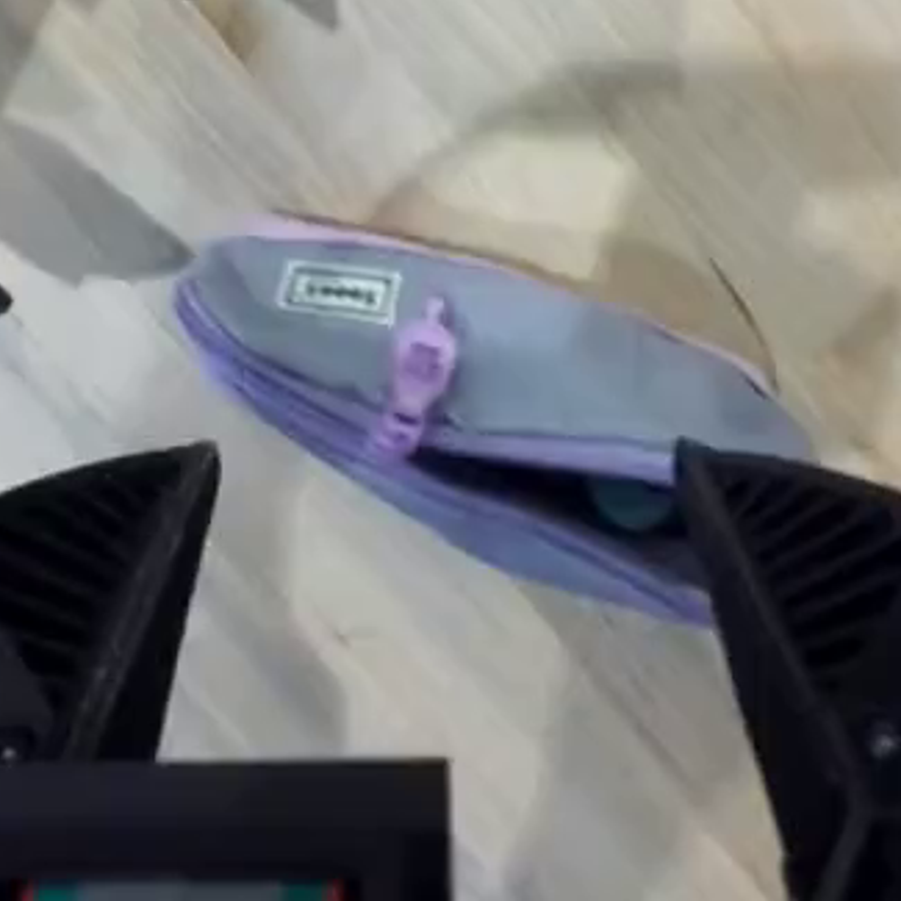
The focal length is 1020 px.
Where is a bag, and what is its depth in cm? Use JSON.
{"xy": [492, 397], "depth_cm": 30.2}
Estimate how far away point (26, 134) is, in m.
0.390
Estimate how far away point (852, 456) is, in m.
0.378
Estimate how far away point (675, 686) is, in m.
0.411
